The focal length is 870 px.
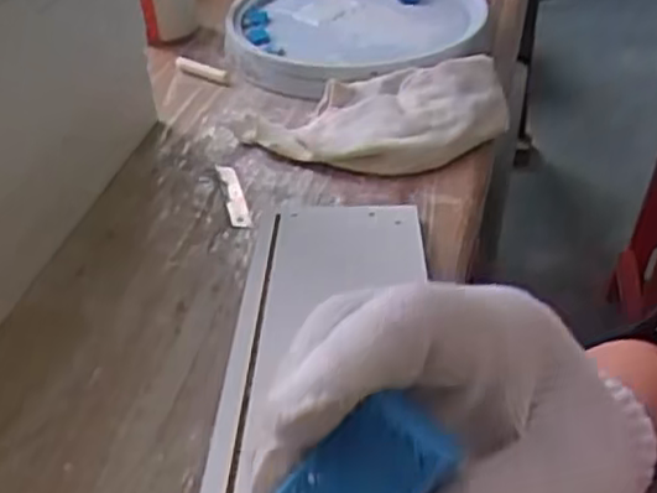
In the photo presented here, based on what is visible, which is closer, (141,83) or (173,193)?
(173,193)

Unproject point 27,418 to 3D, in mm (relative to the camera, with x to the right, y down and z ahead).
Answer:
(-203, 115, 588)

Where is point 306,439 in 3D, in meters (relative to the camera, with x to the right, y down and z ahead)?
(-0.005, 0.044, 0.201)

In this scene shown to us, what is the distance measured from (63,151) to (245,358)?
51.7 centimetres

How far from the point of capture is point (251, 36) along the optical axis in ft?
3.456

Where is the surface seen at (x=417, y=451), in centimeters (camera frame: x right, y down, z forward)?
(2.0, 4.6, 19.6)

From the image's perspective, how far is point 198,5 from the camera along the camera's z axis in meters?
1.351

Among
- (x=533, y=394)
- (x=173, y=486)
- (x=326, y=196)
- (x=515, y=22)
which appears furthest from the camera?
(x=515, y=22)

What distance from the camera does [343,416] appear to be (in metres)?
0.199

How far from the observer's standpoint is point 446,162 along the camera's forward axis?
0.809 m

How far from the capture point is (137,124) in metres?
1.001

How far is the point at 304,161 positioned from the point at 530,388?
2.046 ft

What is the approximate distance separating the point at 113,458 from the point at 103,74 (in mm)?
478

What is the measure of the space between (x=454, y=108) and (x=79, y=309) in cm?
38.7

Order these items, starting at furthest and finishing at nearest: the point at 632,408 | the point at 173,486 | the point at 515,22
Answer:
the point at 515,22, the point at 173,486, the point at 632,408

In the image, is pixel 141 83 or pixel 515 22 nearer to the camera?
pixel 141 83

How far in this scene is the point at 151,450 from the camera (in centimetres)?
56.1

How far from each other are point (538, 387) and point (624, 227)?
7.955ft

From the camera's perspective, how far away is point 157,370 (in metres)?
0.632

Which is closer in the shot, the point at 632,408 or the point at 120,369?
the point at 632,408

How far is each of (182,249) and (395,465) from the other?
56.8cm

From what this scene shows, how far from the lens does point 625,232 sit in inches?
98.84

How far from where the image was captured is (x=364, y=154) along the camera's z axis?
80.3 cm
